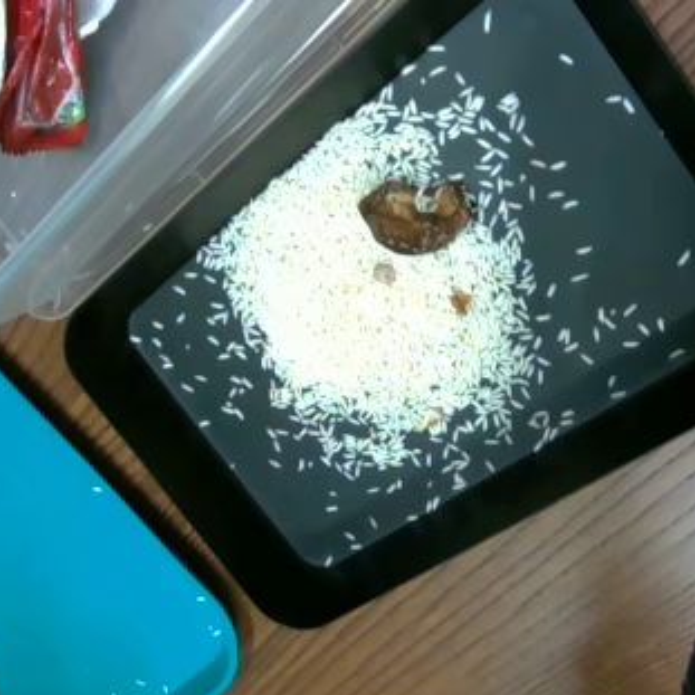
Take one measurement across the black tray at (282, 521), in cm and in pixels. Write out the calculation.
True size ≈ 20.2 cm
Edges: (298, 104), (559, 494)
Size in pixels = √((559 − 298)² + (494 − 104)²) = 469 px
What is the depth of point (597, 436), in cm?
31.4
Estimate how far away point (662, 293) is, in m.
0.293
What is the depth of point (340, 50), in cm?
29.6
